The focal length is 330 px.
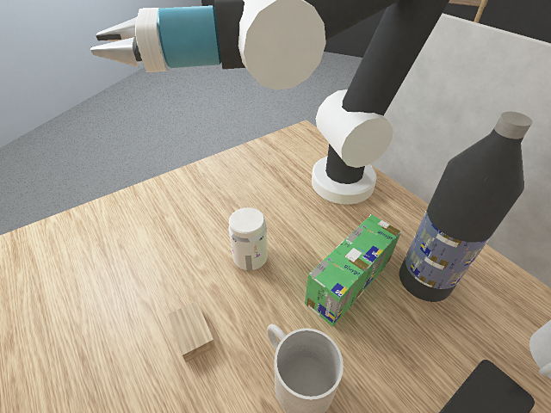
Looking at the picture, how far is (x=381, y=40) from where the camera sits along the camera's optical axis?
53.5 centimetres

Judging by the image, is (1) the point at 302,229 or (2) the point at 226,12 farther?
(1) the point at 302,229

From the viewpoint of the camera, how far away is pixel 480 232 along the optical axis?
16.64 inches

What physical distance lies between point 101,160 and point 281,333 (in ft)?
6.52

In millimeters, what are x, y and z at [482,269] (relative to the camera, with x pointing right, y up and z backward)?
(367, -112, -590)

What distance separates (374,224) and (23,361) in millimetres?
566

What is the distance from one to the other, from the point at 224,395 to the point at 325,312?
182 millimetres

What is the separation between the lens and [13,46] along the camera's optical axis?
2038 millimetres

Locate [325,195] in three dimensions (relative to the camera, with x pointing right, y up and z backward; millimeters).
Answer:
(107, 23, -707)

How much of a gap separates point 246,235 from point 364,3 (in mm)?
360

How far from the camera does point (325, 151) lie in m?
0.84

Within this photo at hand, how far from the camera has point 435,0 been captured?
0.49m

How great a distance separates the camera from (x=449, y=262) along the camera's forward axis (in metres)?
0.47

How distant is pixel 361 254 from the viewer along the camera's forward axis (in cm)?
50.7

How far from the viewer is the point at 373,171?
2.397 ft

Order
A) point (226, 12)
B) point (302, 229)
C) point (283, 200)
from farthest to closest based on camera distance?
1. point (283, 200)
2. point (302, 229)
3. point (226, 12)

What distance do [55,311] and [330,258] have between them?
0.45m

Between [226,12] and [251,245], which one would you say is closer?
[226,12]

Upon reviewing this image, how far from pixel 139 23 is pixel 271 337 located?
434 millimetres

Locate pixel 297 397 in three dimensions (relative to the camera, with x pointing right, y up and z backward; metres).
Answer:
(0.024, -0.211, -0.368)

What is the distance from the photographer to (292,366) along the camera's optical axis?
47.1 centimetres

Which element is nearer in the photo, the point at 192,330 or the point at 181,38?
the point at 181,38

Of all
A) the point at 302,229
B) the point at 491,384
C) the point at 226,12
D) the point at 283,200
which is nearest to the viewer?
the point at 226,12
